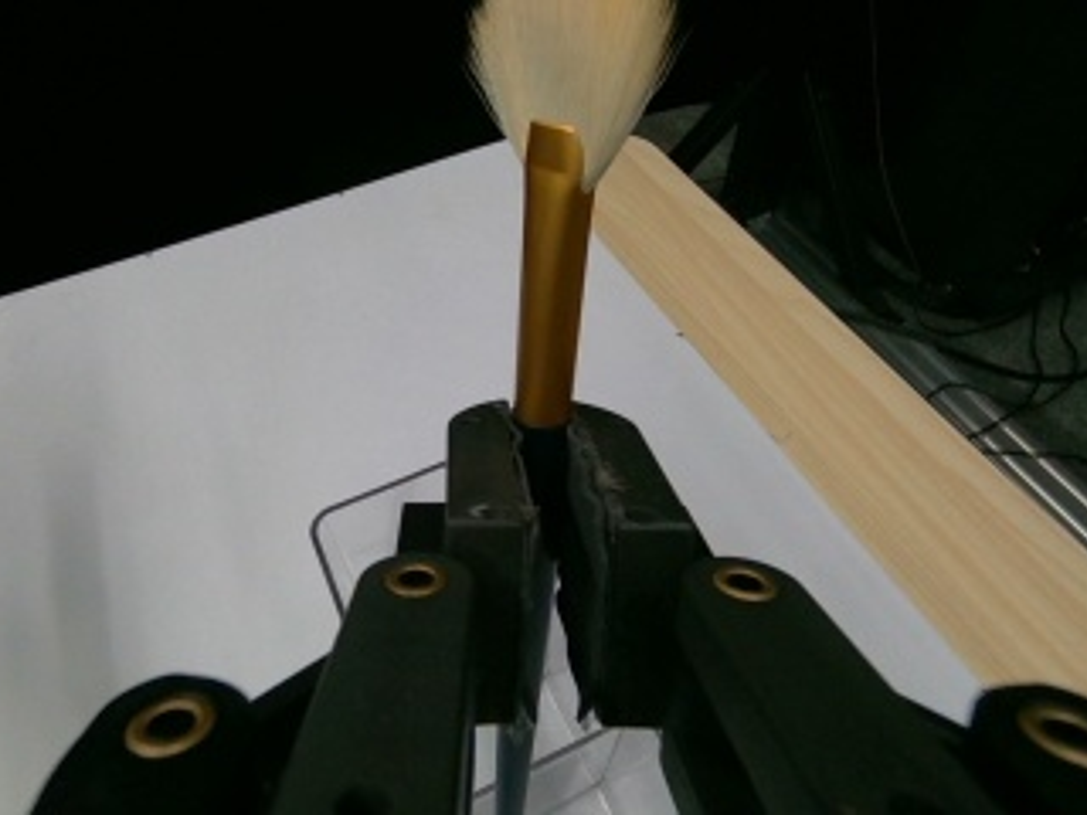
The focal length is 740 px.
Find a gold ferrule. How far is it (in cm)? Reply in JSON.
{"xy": [558, 205], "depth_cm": 8.2}
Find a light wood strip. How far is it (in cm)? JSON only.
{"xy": [1030, 606], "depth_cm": 30.9}
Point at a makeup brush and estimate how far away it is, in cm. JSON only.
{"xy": [568, 59], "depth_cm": 7.7}
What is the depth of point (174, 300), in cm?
42.2
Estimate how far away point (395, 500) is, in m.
0.222
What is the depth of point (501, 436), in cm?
9.5
